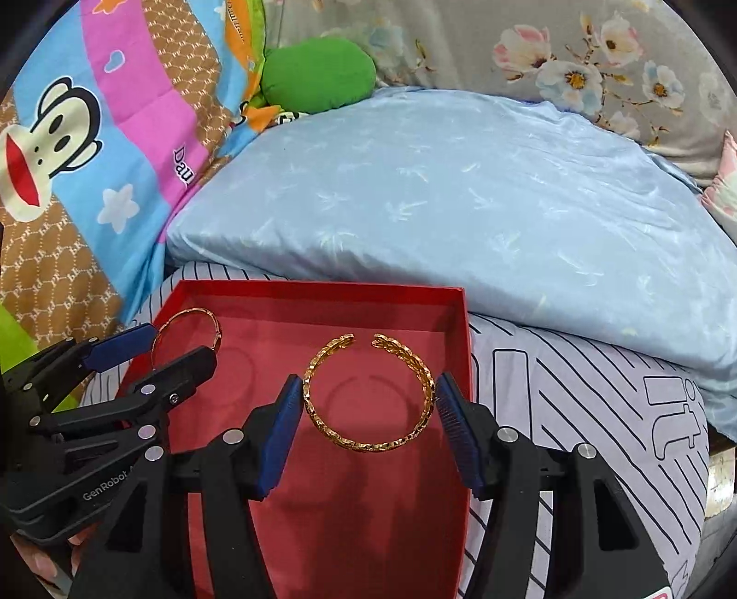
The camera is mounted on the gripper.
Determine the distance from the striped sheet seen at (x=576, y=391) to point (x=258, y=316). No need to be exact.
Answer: 26cm
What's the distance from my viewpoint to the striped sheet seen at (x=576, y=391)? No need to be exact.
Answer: 17cm
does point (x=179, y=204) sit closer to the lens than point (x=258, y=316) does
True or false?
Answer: false
